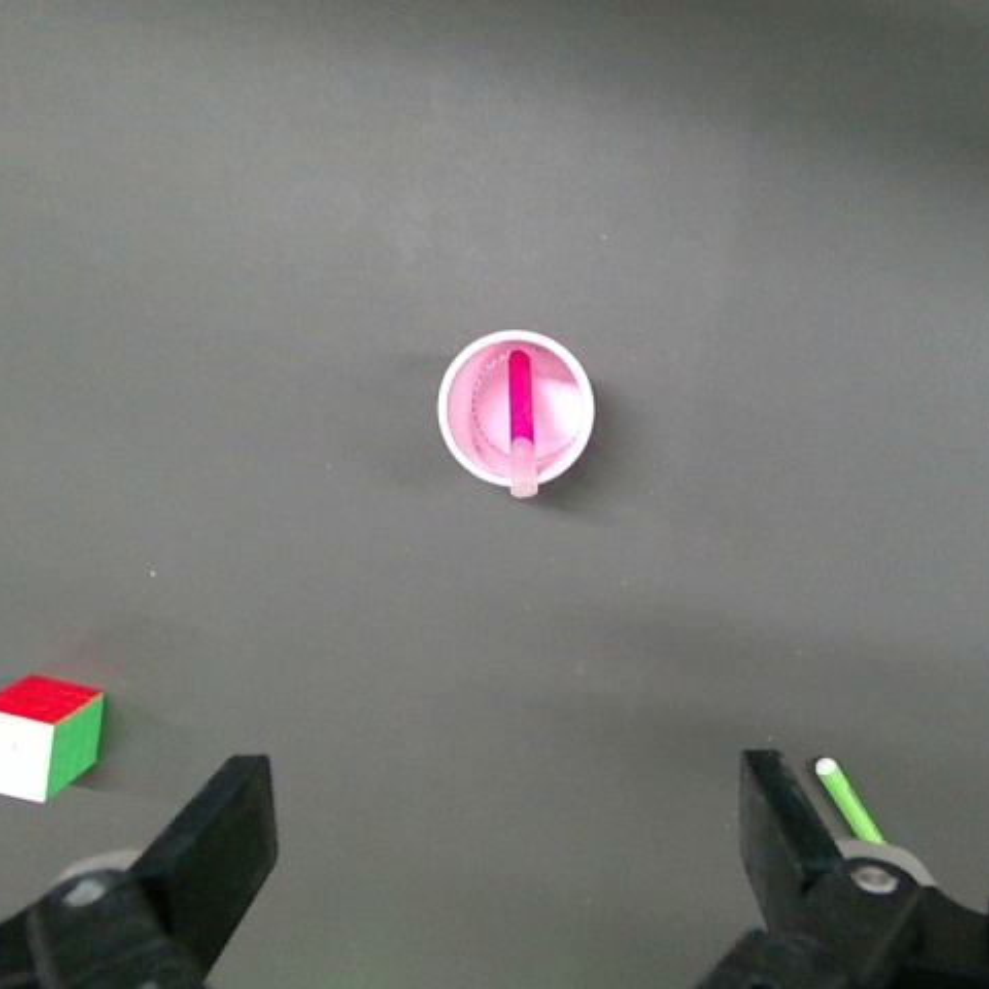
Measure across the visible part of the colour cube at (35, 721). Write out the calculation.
True span ≈ 8.7 cm
Edge pixels: (20, 799), (44, 676)
Span in pixels = √((44 - 20)² + (799 - 676)²) = 125 px
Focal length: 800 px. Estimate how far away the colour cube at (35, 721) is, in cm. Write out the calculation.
Distance = focal length × true span / span in pixels = 800 × 8.7 / 125 = 55.7 cm
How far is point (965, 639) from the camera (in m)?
0.564
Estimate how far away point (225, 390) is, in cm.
56.1
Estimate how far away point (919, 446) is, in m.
0.545
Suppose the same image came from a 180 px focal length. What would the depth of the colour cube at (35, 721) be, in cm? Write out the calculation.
Distance = focal length × true span / span in pixels = 180 × 8.7 / 125 = 12.5 cm
